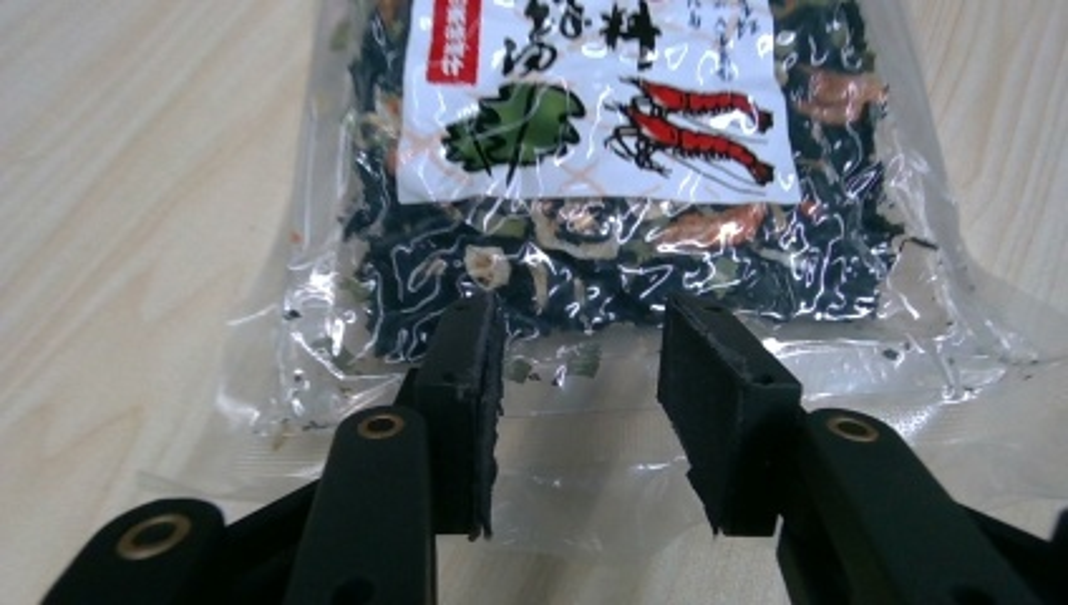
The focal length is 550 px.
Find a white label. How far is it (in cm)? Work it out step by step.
Pixel: (595, 97)
Endpoints: (404, 102), (784, 102)
Apparent size = 784 - 404 = 380 px
Real size: about 10.2 cm
Depth = focal length * real size / apparent size = 550 * 10.2 / 380 = 14.8 cm
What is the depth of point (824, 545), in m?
0.06
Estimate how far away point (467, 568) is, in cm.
12.1
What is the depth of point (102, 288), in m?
0.14
